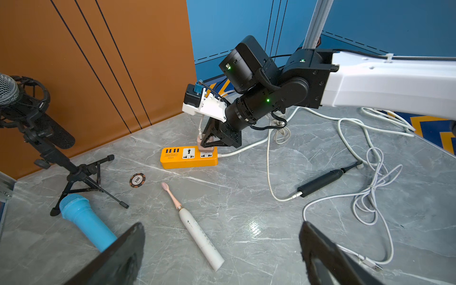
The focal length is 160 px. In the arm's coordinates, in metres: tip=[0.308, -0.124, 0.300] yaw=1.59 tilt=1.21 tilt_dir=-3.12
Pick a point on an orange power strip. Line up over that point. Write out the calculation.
Orange power strip: at (178, 156)
Where the gripper would land: (224, 275)
Error right in the picture ≈ -0.125 m
Error up in the picture ≈ 0.239 m
Picture right, in the arm's axes = (cos(yaw), sin(yaw)) = (cos(1.59), sin(1.59)) = (-0.019, 1.000)
Picture up, in the arm's axes = (-sin(yaw), cos(yaw)) = (-1.000, -0.019)
Move = error right × picture right + error up × picture up = -0.125 × (-0.019, 1.000) + 0.239 × (-1.000, -0.019) = (-0.237, -0.130) m
Target = tip + move = (0.308, -0.124) + (-0.237, -0.130) = (0.071, -0.254) m
Distance to move = √((-0.237)² + (-0.130)²) = 0.270 m
Already lined up (within 0.02 m)? 0.270 ≥ 0.02, so no
